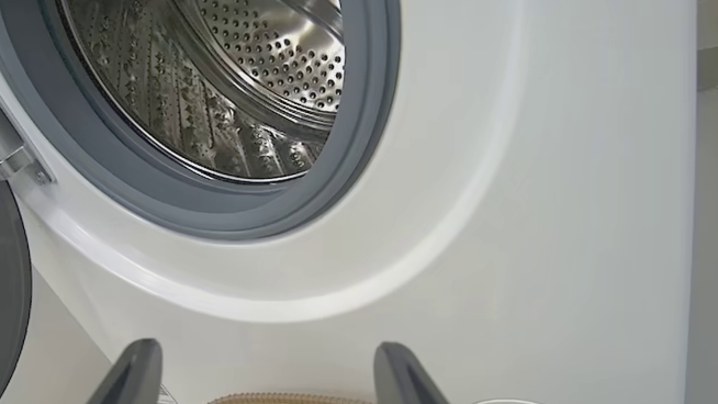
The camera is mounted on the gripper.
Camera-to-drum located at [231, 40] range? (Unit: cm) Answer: around 68.3 centimetres
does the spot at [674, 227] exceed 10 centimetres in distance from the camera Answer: yes
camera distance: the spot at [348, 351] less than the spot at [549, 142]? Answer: no
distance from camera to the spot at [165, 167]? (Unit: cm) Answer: around 47.6 centimetres
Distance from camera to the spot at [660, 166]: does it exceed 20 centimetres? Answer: yes
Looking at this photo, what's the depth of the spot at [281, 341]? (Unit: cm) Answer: around 47.3 centimetres
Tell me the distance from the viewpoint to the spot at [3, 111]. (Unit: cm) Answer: around 42.3 centimetres
